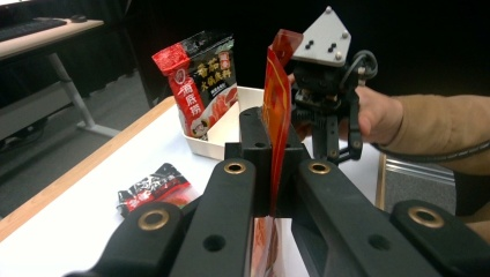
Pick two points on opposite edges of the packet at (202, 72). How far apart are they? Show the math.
Physical size ≈ 15.4 cm
Edge pixels: (188, 38), (221, 116)
Size in pixels = √((221 - 188)² + (116 - 38)²) = 85 px
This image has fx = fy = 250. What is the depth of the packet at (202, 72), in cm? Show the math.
Depth = focal length × physical size / size in pixels = 250 × 15.4 / 85 = 45.3 cm
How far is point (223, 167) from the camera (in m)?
0.078
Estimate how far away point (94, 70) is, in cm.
222.8
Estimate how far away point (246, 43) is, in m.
1.006
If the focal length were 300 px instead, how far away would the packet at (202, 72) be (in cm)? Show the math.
Depth = focal length × physical size / size in pixels = 300 × 15.4 / 85 = 54.4 cm
